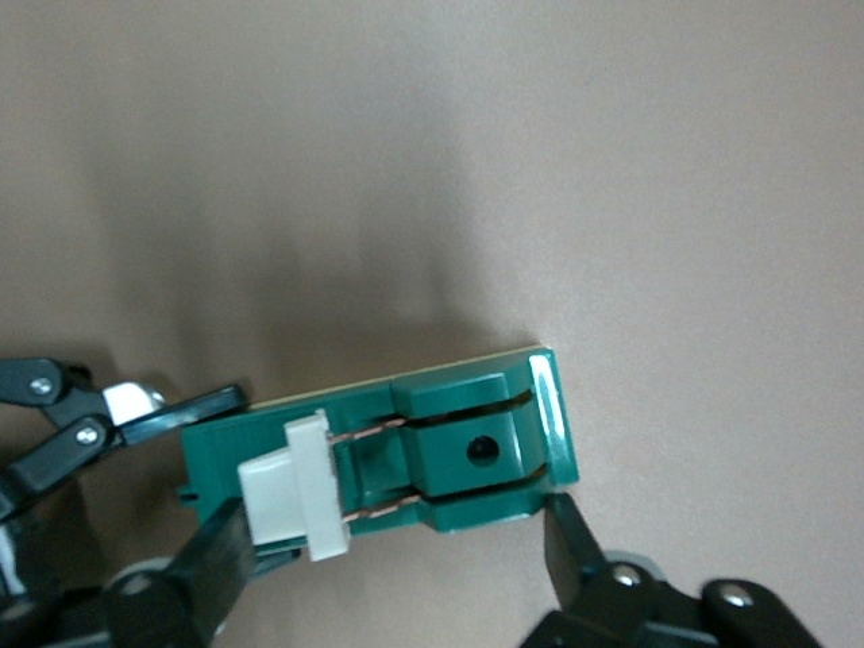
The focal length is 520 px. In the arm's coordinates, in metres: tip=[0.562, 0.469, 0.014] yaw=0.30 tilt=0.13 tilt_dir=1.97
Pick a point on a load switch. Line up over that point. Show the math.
Load switch: pixel (404, 452)
Going straight down, the gripper lands at: (401, 516)
Offset right in the image ~ 0.002 m
Offset up in the image ~ 0.022 m
Image right, in the arm's axes = (cos(yaw), sin(yaw)) = (cos(0.30), sin(0.30)) = (0.955, 0.296)
Image up, in the arm's axes = (-sin(yaw), cos(yaw)) = (-0.296, 0.955)
Move = offset right * image right + offset up * image up = 0.002 * (0.955, 0.296) + 0.022 * (-0.296, 0.955) = (-0.005, 0.022) m
New position = tip + move = (0.562, 0.469) + (-0.005, 0.022) = (0.557, 0.491) m
Distance to move = sqrt((-0.005)**2 + 0.022**2) = 0.023 m
Lined up before the move (within 0.02 m)? 0.023 >= 0.02, so no
